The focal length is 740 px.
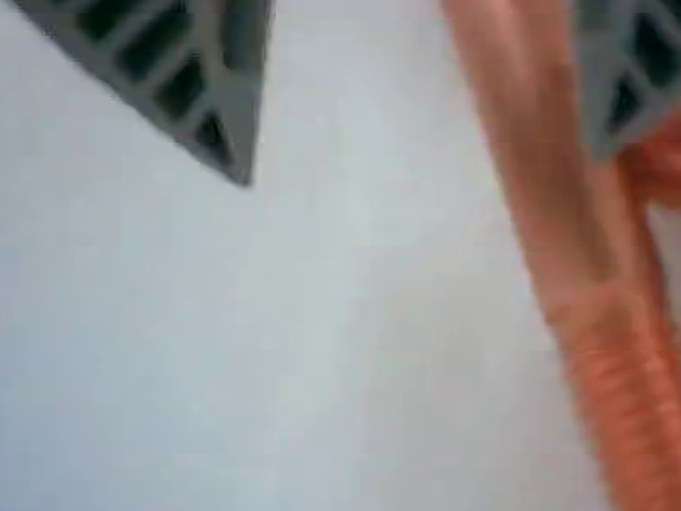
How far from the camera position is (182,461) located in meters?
0.13

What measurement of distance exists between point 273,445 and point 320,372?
0.02 meters

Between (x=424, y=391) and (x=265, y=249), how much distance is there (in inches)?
1.56

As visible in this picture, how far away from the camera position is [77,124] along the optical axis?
0.11m

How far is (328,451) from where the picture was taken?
132 mm

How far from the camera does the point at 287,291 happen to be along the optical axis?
0.404 feet

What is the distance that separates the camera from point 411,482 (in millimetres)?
137

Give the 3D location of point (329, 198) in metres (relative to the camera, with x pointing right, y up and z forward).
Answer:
(-0.002, 0.009, 0.121)

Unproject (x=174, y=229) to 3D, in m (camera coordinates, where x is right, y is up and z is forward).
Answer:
(-0.027, 0.004, 0.117)

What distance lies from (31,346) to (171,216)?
31 millimetres

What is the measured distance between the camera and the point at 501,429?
0.454 feet

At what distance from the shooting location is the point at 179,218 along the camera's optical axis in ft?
0.38

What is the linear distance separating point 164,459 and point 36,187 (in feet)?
0.17

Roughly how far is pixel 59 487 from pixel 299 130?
0.07m

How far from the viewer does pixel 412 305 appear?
12.8cm

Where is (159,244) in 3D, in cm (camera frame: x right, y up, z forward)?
(-2.9, 0.2, 11.7)

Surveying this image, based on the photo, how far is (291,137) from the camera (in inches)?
4.62
